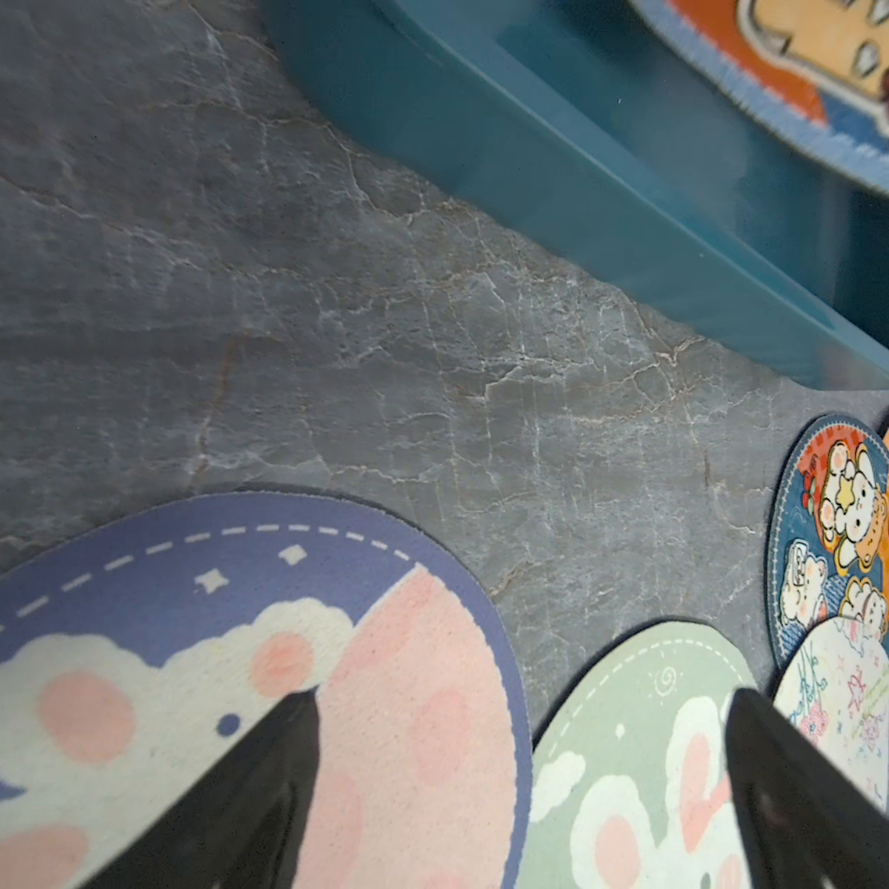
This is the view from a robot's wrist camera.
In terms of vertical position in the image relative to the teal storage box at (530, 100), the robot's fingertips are further down.
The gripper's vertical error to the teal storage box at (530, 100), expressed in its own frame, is 10 cm up.
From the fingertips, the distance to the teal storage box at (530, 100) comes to 11 cm.
